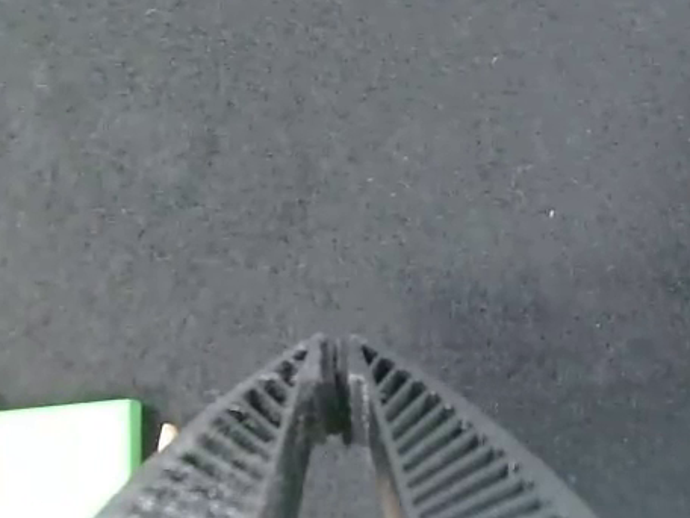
Pixel <18, 447> is at a depth of 159 mm.
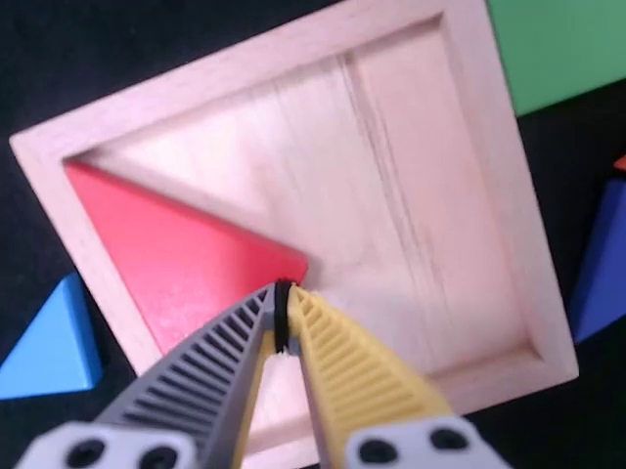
The wooden tray at <509, 176> is at a depth of 121 mm.
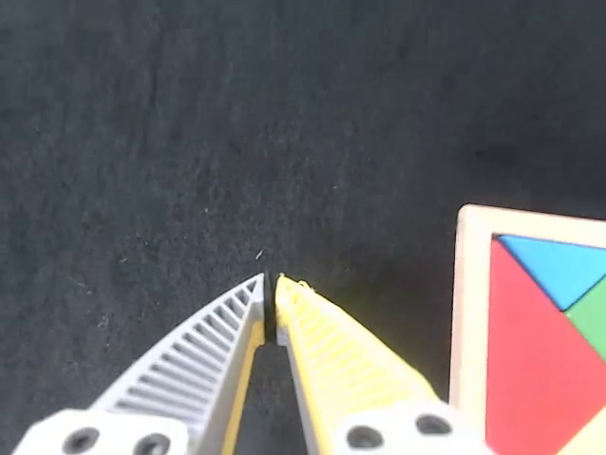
The tray at <469, 313> is at a depth of 159 mm.
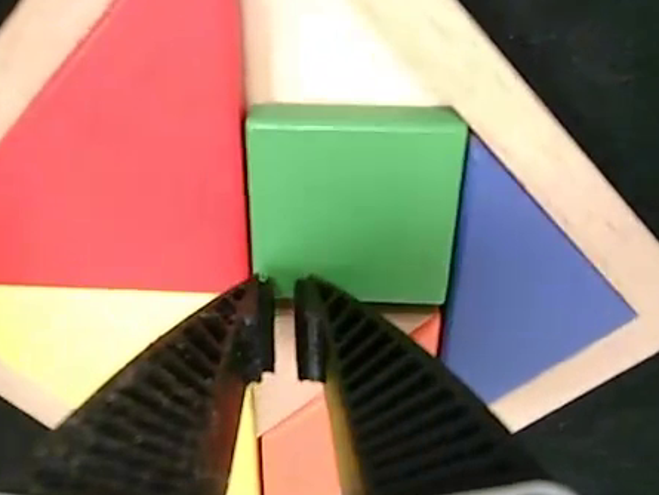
The yellow triangle at <48, 325> is at a depth of 136 mm.
